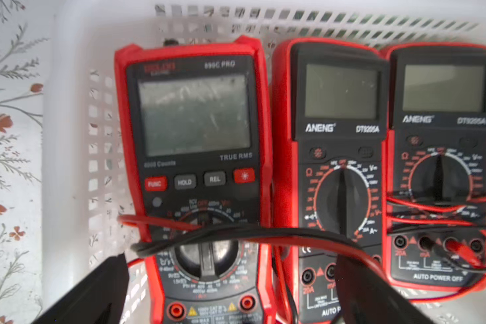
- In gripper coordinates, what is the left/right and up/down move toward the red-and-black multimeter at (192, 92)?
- 1.9cm left, 5.7cm up
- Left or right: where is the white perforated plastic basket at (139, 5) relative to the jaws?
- left
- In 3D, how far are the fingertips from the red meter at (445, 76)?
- 20.9cm
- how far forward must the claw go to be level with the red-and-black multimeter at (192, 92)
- 5.1cm
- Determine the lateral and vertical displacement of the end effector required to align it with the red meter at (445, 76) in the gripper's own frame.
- 16.9cm right, 5.1cm up
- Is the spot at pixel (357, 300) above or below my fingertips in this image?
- below
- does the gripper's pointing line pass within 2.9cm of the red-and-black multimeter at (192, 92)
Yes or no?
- no
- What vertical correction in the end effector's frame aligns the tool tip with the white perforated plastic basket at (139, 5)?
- 9.6cm up
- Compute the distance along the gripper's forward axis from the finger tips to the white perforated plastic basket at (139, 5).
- 9.7cm
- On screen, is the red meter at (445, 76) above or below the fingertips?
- above
